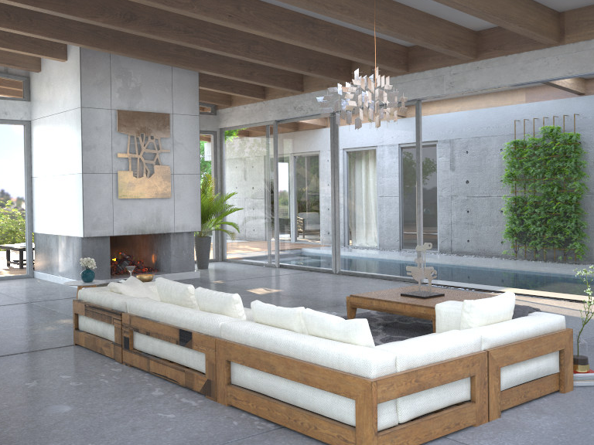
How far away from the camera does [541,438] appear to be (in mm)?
3813

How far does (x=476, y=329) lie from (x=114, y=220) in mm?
7241

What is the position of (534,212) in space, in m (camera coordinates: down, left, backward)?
(-0.20, -4.53, -13.23)

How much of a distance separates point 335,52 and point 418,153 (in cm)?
209

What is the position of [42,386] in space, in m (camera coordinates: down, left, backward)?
(1.18, 1.82, -4.89)

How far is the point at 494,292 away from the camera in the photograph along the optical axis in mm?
9276

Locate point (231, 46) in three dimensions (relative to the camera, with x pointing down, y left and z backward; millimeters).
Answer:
(-2449, 910, -9466)

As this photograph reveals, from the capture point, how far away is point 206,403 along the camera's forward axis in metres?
4.47

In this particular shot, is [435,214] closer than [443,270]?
No

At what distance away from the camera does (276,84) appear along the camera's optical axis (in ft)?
37.8

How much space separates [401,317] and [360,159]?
14.0 ft

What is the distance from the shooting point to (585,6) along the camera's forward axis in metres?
8.09

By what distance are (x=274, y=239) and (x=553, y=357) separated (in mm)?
8503

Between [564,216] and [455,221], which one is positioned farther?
[455,221]

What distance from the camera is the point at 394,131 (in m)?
10.6

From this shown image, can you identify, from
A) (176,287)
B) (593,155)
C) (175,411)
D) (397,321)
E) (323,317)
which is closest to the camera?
(323,317)

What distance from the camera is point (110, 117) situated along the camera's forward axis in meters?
10.2

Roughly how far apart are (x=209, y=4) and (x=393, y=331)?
423 centimetres

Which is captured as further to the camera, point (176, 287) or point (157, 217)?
point (157, 217)

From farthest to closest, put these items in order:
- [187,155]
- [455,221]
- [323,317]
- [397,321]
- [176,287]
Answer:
[455,221] → [187,155] → [397,321] → [176,287] → [323,317]

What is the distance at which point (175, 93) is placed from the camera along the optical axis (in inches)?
431

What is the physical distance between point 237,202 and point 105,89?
420cm

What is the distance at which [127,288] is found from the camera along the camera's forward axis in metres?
6.02
